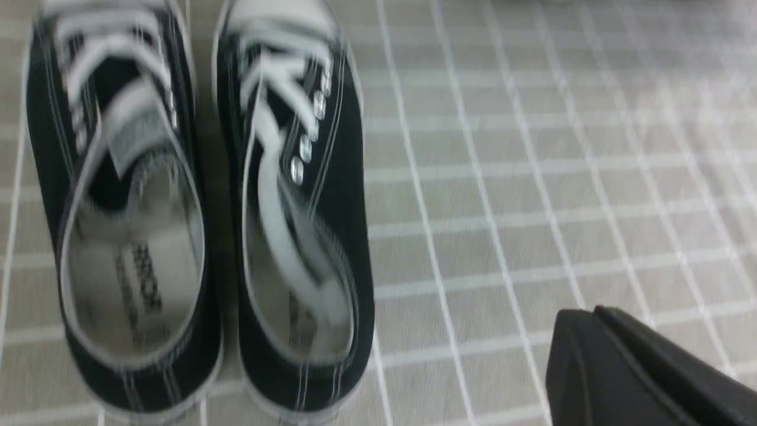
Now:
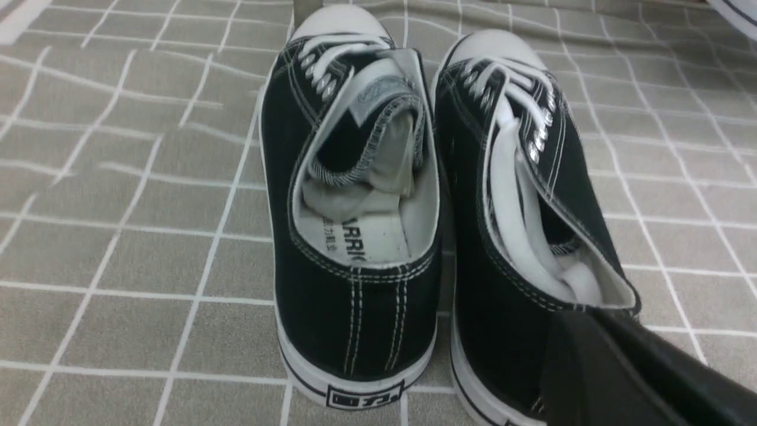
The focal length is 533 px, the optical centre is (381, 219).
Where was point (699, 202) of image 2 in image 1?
[467, 148]
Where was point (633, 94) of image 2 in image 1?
[429, 14]
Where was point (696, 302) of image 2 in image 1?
[450, 253]
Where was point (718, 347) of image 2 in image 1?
[460, 292]
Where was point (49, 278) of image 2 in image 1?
out of view
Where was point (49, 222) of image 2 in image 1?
out of view
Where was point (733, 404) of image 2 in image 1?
on the gripper
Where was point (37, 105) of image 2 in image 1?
out of view
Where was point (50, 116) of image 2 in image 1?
out of view
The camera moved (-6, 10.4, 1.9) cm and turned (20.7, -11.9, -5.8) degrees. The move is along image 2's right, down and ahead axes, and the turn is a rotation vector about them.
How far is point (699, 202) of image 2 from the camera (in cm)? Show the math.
In image 1: (467, 148)
Lens distortion: small
With the camera's turn undone = (467, 148) rotated by (-20.7, 11.9, 5.8) degrees = (588, 361)
Disparity in y = 361 - 202 = 159 px
Pixels from centre = 361 - 219 = 142 px
Depth = (focal length × move down - pixels from centre × move ahead) / disparity = (533 × 10.4 - 142 × 1.9) / 159 = (5543.2 - 269.8) / 159 = 5273.4 / 159 = 33.2 cm
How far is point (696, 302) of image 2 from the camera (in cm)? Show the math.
In image 1: (450, 253)
Lens distortion: small
With the camera's turn undone = (450, 253) rotated by (-20.7, 11.9, 5.8) degrees = (566, 483)
Disparity in y = 483 - 302 = 181 px
Pixels from centre = 483 - 219 = 264 px
Depth = (focal length × move down - pixels from centre × move ahead) / disparity = (533 × 10.4 - 264 × 1.9) / 181 = (5543.2 - 501.6) / 181 = 5041.6 / 181 = 27.9 cm
